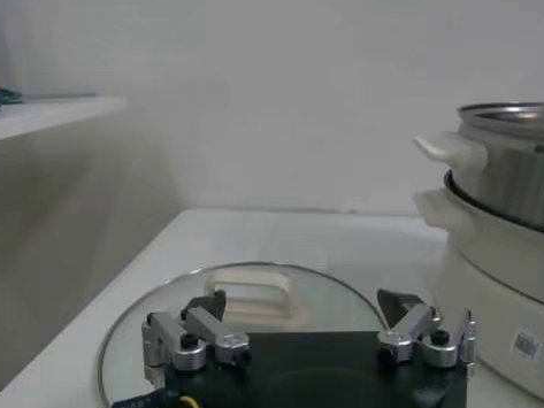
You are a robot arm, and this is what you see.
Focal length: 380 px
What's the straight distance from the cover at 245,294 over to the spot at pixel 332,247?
Roughly 9.6 inches

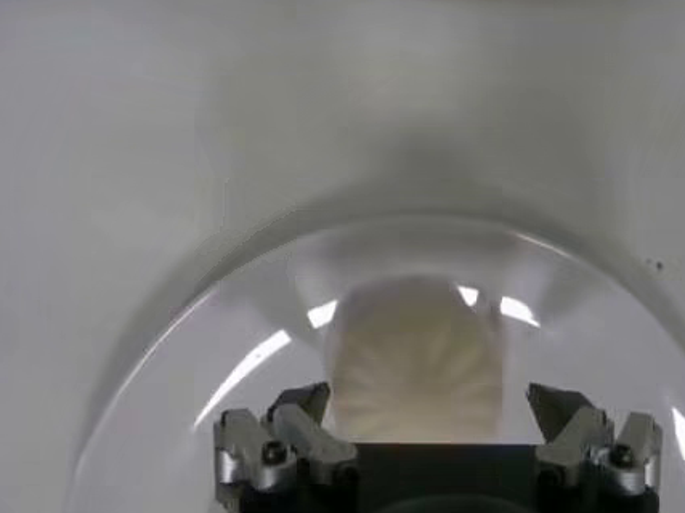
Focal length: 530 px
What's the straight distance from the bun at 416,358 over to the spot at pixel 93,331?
Roughly 6.1 inches

